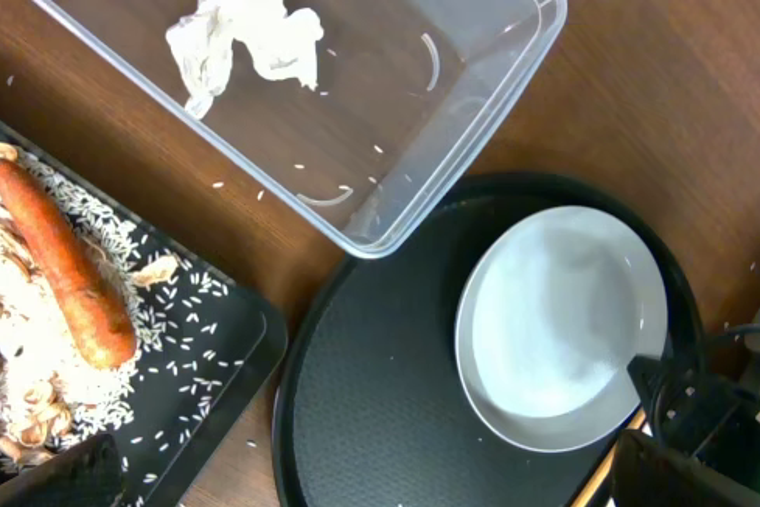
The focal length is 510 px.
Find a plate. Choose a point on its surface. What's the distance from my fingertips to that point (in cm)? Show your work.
Where the fingertips would meet: at (366, 459), depth ≈ 9.5 cm
Plate: at (561, 313), depth ≈ 39.6 cm
Forward = object depth − fingertip depth = 39.6 − 9.5 = 30.1 cm
Right of the fingertips ≈ 15.1 cm
Down from the fingertips ≈ -0.8 cm
Distance = √(forward² + right² + down²) = √(30.1² + 15.1² + (-0.8)²) = 33.7 cm
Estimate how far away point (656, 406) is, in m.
0.366
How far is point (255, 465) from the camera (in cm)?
34.3
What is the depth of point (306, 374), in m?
0.343
